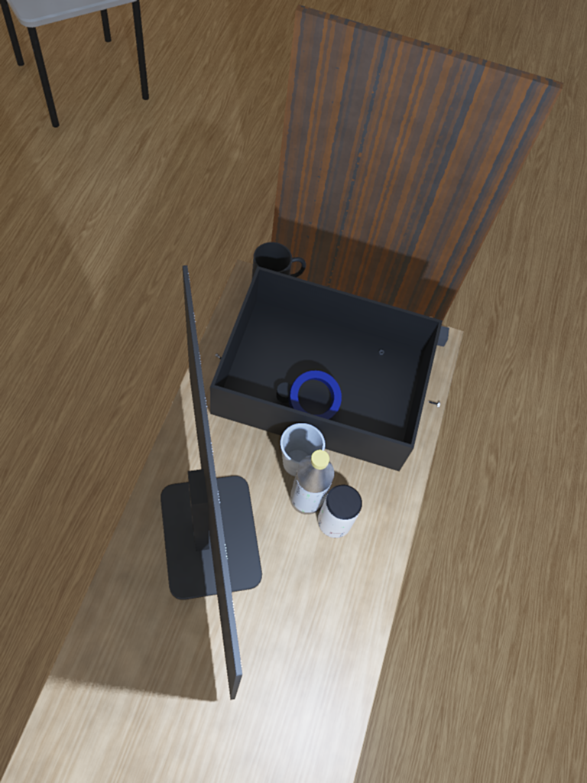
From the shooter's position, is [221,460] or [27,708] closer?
[221,460]

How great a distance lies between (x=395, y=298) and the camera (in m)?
2.17

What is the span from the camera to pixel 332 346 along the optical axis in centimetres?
156.4

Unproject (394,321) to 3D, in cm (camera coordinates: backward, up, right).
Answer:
(-151.9, 14.8, 21.2)

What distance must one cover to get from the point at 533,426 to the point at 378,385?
1.08 m

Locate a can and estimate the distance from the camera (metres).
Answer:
(339,511), 1.269 metres

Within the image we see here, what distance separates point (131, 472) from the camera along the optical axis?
2.19 metres

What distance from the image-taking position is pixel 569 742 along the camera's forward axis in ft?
6.43

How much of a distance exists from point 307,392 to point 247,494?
0.26 m

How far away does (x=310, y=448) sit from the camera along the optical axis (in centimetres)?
141.8

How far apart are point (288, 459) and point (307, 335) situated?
34.5cm

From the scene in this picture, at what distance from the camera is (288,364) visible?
153.3 centimetres

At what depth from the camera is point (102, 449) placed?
2217 millimetres

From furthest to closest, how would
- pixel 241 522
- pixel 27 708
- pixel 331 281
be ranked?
pixel 331 281, pixel 27 708, pixel 241 522

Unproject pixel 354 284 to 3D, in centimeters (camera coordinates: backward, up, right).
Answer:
(-217.2, 32.5, 18.4)

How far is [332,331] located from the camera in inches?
62.27

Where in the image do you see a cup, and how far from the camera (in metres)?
(299, 445), 1.428 metres

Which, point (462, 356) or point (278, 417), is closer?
point (278, 417)

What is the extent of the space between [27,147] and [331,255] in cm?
141.1
